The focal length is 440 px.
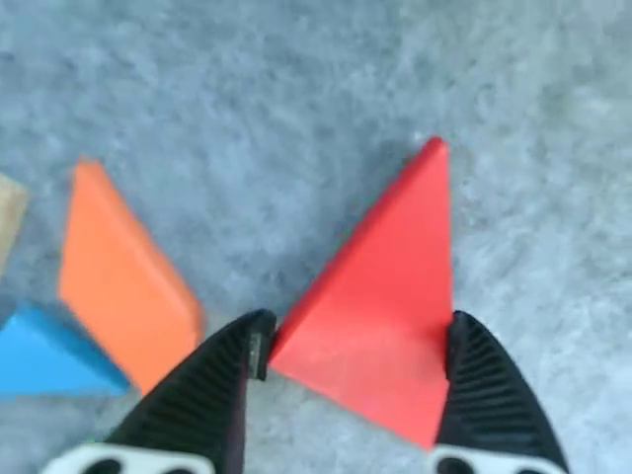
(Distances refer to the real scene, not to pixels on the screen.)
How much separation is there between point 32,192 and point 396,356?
9.8 cm

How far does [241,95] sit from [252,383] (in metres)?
0.079

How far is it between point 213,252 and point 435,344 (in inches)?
2.40

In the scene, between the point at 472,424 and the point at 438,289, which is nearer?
the point at 472,424

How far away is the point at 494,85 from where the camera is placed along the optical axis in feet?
0.339

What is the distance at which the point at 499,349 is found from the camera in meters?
0.099

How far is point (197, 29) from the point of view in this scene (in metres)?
0.097

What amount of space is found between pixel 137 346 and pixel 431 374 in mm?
76

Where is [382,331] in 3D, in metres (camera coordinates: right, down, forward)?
(0.013, 0.023, 0.109)

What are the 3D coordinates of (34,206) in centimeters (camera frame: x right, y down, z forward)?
(-7.2, -0.8, 11.0)

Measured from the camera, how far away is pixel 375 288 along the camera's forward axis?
0.105 metres

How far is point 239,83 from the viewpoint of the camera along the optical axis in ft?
0.332

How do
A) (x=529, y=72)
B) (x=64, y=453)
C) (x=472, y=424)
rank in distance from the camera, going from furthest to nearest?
(x=64, y=453)
(x=529, y=72)
(x=472, y=424)

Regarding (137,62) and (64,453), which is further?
(64,453)

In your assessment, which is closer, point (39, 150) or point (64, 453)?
point (39, 150)

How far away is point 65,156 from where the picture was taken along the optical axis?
106 mm

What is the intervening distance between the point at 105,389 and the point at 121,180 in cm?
5.7

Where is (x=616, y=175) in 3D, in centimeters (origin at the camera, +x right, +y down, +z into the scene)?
(7.2, -1.5, 11.1)

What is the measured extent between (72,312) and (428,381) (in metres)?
0.096

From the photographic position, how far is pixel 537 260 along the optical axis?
118mm

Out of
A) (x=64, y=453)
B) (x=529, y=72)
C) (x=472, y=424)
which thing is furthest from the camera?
(x=64, y=453)

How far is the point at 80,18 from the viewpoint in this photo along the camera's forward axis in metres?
0.096

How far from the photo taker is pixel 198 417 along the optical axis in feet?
0.272
